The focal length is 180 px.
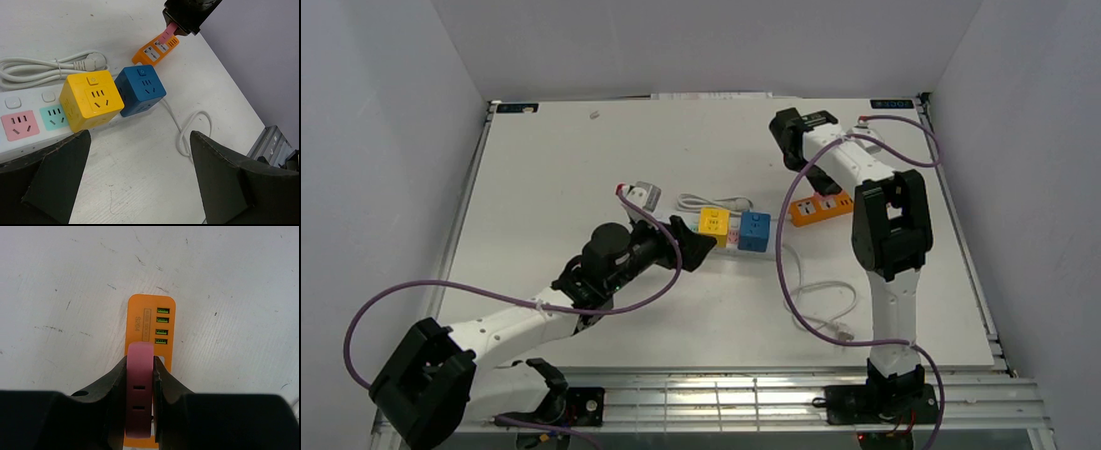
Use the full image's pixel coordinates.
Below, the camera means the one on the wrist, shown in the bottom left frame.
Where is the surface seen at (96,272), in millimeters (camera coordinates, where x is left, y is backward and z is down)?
(62, -213, -80)

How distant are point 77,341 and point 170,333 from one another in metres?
0.11

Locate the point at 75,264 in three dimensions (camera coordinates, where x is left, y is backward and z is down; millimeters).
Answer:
(86, -213, -89)

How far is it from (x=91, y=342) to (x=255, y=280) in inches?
8.23

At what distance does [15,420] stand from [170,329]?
0.16 metres

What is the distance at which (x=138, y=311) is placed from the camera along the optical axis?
0.605 ft

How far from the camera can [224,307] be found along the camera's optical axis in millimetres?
217

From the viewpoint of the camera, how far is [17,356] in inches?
8.40

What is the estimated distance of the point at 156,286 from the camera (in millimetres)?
215

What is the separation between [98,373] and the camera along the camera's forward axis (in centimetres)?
21.6

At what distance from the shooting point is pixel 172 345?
18.6 cm

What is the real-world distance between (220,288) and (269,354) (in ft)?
0.33

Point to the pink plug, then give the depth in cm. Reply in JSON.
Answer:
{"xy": [139, 389], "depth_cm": 11.7}

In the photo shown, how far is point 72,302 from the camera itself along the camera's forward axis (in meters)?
0.21

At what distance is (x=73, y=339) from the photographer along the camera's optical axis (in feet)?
0.70
